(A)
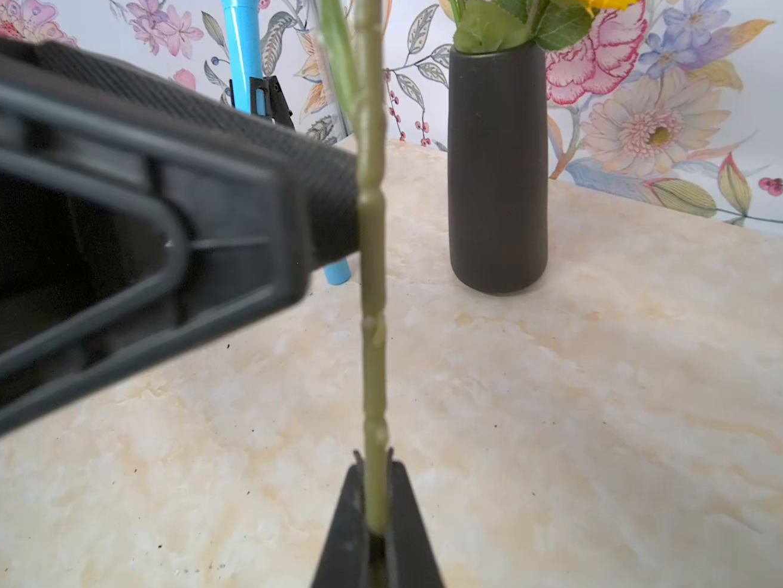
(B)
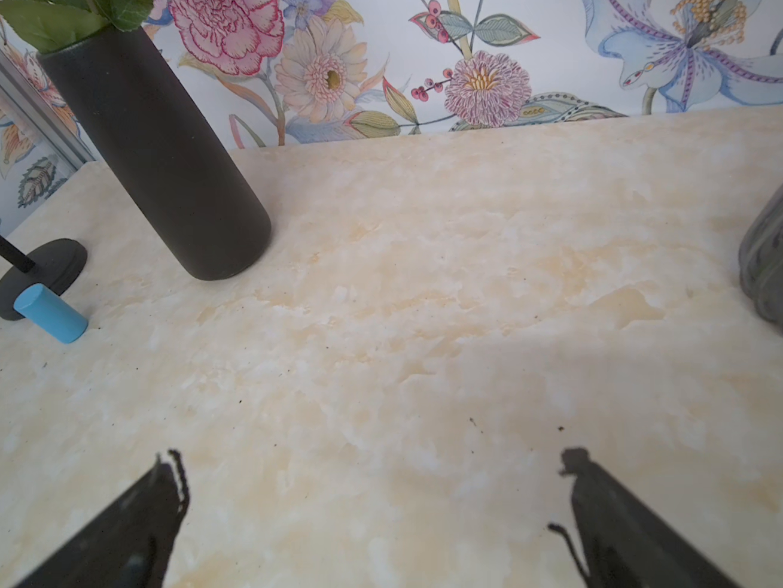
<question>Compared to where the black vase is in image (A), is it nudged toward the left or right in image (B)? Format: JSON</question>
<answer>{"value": "left"}</answer>
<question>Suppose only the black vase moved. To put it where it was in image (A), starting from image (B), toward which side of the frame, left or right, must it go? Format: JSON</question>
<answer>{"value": "right"}</answer>
